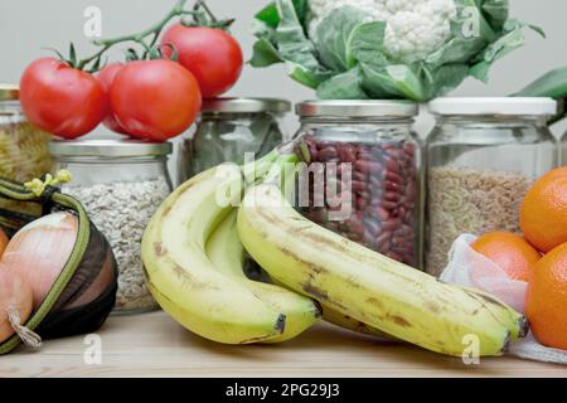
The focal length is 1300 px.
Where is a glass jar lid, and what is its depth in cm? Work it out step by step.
Position in the image: (493, 106)
Opposite edges: (430, 106), (556, 106)
Apparent size = 556 − 430 = 126 px
Real size ≈ 8.0 cm
Depth = focal length × real size / apparent size = 1300 × 8.0 / 126 = 82.5 cm
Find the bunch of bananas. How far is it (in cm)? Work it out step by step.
Position in the image: (297, 273)
Opposite edges: (146, 228), (524, 334)
Apparent size = √((524 − 146)² + (334 − 228)²) = 393 px
Real size ≈ 23.0 cm
Depth = focal length × real size / apparent size = 1300 × 23.0 / 393 = 76.1 cm
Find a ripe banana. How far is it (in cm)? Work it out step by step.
Position in the image: (369, 282)
Opposite edges: (238, 219), (505, 345)
Apparent size = √((505 − 238)² + (345 − 219)²) = 295 px
Real size ≈ 17.0 cm
Depth = focal length × real size / apparent size = 1300 × 17.0 / 295 = 74.9 cm
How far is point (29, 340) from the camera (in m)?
0.756
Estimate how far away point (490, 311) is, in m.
0.724
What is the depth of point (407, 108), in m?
0.842
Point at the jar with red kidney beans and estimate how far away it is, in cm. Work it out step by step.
Position in the image: (364, 174)
Opposite edges: (334, 101), (412, 266)
Apparent size = √((412 − 334)² + (266 − 101)²) = 183 px
Real size ≈ 11.8 cm
Depth = focal length × real size / apparent size = 1300 × 11.8 / 183 = 83.8 cm
